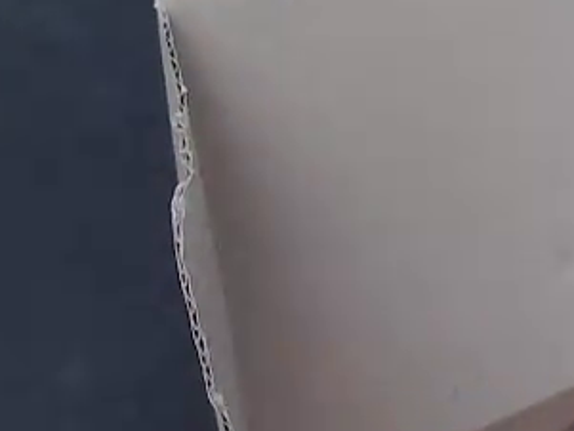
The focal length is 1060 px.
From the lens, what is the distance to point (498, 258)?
28.2 centimetres

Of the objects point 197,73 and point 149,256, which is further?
point 149,256

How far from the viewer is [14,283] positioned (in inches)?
14.55

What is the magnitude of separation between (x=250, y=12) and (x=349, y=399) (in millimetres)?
100

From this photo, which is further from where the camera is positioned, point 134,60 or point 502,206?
point 134,60

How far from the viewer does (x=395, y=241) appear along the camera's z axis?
0.865 ft

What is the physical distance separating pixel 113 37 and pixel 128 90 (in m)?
0.033

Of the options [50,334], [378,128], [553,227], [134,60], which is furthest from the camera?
[134,60]

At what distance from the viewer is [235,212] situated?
9.43 inches

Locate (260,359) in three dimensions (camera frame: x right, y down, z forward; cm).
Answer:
(-0.6, 3.4, 24.8)

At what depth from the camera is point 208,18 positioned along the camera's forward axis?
228 millimetres

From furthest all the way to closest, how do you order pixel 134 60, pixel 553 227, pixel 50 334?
1. pixel 134 60
2. pixel 50 334
3. pixel 553 227

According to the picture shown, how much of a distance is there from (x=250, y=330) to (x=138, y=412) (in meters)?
0.124

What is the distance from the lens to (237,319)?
244mm

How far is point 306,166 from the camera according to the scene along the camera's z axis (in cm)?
24.7

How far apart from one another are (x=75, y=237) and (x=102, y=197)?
22 millimetres

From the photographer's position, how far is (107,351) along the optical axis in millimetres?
366

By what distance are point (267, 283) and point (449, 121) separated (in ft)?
0.211

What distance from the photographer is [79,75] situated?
43.7cm

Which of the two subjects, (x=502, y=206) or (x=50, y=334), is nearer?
(x=502, y=206)

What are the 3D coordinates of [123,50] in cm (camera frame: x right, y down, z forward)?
(-7.3, -7.4, 45.3)

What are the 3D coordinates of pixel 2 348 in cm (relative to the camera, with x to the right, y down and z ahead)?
(-10.0, 4.4, 35.3)

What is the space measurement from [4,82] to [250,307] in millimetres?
224
